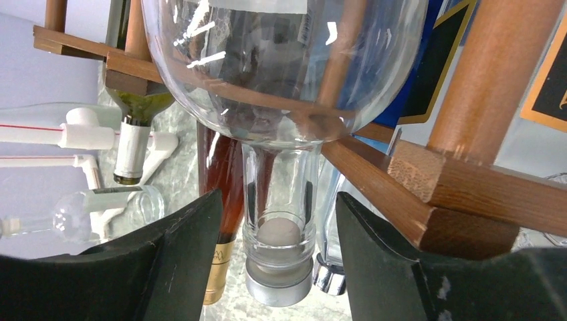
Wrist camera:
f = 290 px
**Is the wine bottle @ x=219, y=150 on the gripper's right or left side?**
The wine bottle @ x=219, y=150 lies to the gripper's left.

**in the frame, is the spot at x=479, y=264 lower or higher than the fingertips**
The spot at x=479, y=264 is lower in the frame.

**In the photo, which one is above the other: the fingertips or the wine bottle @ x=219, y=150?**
In the photo, the wine bottle @ x=219, y=150 is above the fingertips.

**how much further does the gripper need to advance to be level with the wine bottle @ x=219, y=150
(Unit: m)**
For the fingertips to be even with the wine bottle @ x=219, y=150, the arm must advance 0.054 m.

